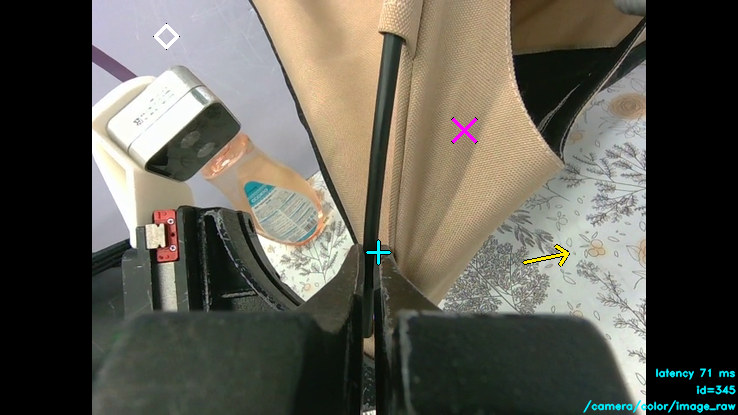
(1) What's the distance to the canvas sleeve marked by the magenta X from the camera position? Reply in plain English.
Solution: About 13.2 cm.
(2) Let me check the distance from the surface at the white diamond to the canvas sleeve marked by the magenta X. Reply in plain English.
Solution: Roughly 40.5 cm.
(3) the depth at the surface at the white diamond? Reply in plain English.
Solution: Somewhere near 38.3 cm.
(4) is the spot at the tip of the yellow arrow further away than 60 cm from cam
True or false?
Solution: False.
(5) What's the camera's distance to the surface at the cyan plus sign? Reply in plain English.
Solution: The surface at the cyan plus sign sits about 13.1 cm away.
